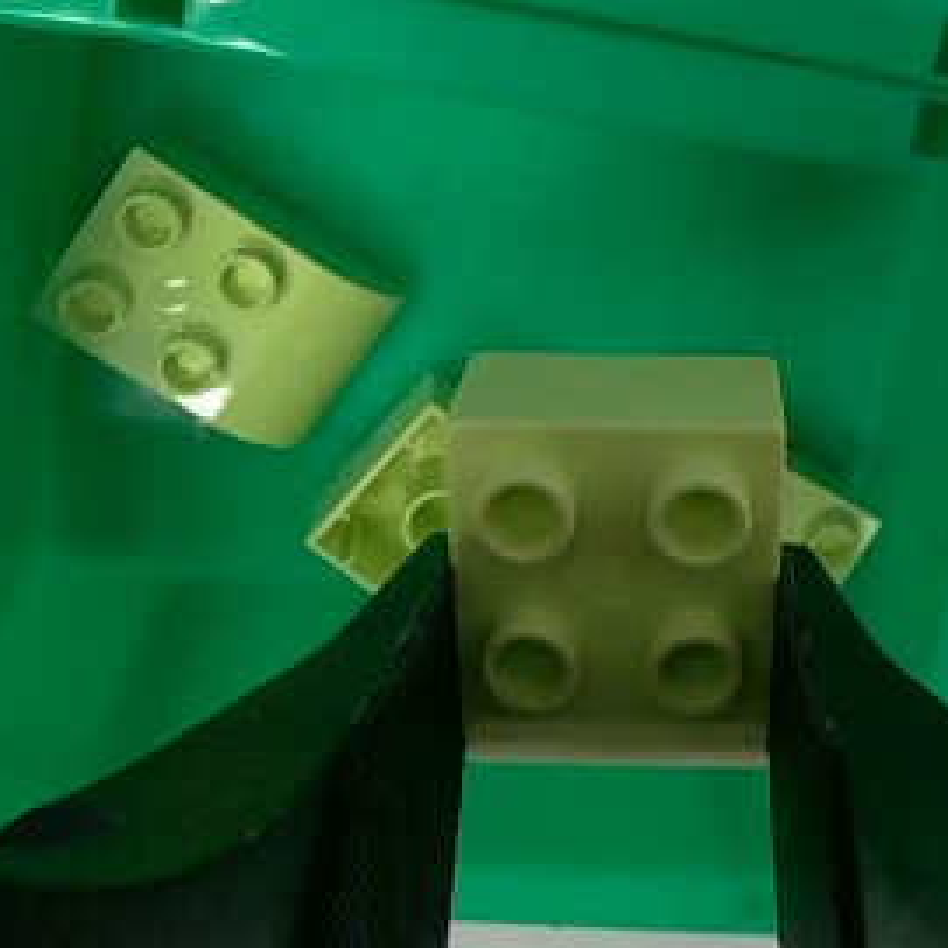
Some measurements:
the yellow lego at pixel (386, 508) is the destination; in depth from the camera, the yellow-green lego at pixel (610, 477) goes farther
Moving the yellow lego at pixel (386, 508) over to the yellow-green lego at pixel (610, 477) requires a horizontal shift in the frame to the right.
